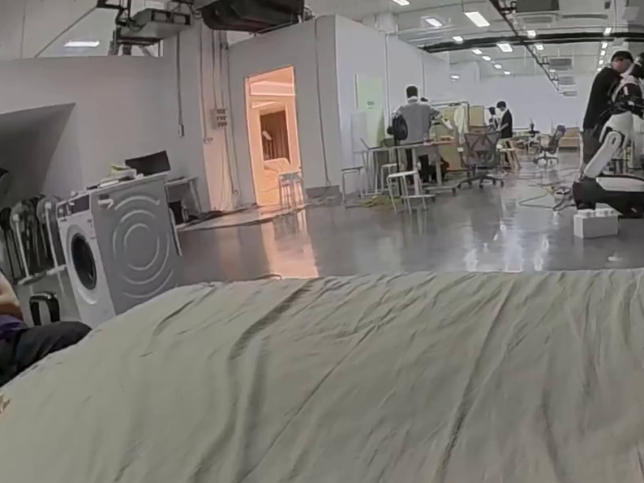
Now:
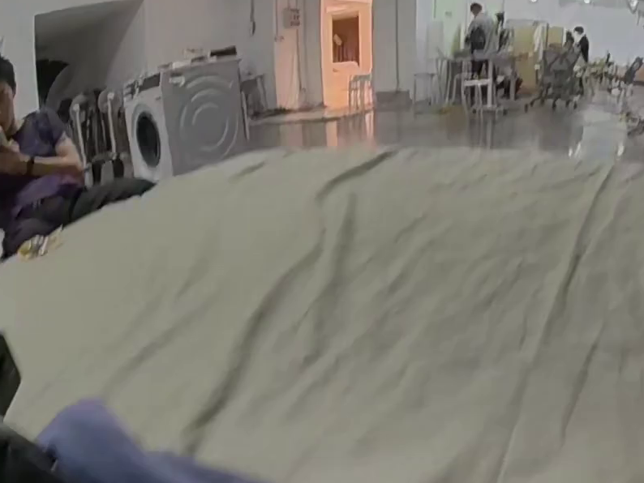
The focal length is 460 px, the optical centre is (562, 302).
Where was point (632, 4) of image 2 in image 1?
[549, 73]
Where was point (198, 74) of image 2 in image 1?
[126, 194]
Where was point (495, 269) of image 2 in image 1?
[385, 440]
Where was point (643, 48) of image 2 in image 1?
[564, 115]
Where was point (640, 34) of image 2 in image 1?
[560, 101]
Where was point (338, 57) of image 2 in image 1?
[268, 153]
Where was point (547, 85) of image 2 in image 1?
[472, 167]
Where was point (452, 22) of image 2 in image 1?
[375, 112]
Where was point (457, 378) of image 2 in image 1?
out of view
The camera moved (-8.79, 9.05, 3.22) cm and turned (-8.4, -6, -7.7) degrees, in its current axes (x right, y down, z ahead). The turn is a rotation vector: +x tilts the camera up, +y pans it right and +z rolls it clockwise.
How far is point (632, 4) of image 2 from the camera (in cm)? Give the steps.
Same point in image 1: (549, 73)
Lens distortion: too large to triangulate
Depth ≈ 583.7 cm
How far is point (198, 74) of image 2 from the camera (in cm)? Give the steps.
Same point in image 1: (126, 194)
Lens distortion: too large to triangulate
Depth ≈ 177.6 cm
